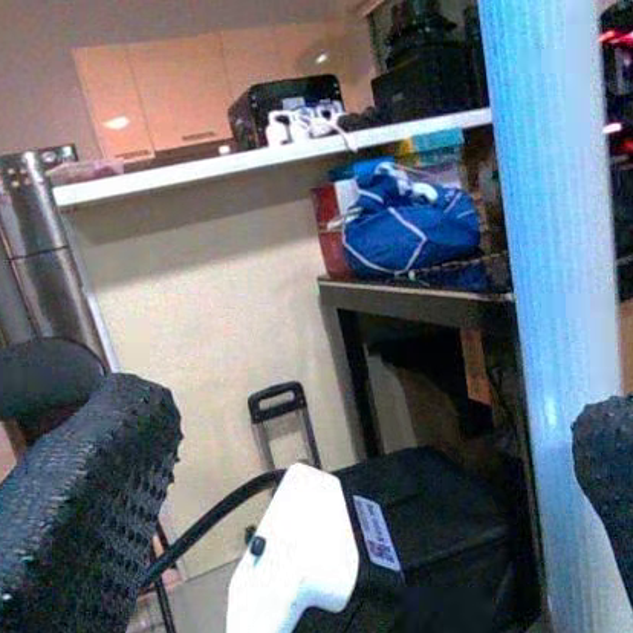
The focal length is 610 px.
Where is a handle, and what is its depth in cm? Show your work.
Position in the image: (262, 413)
Opposite edges: (249, 410), (303, 392)
Apparent size = sqrt((303 - 249)**2 + (410 - 392)**2) = 57 px
Real size ~ 14.7 cm
Depth = focal length * real size / apparent size = 610 * 14.7 / 57 = 157.3 cm
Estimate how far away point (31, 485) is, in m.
0.07
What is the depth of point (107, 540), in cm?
7.4
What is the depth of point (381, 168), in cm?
135.6
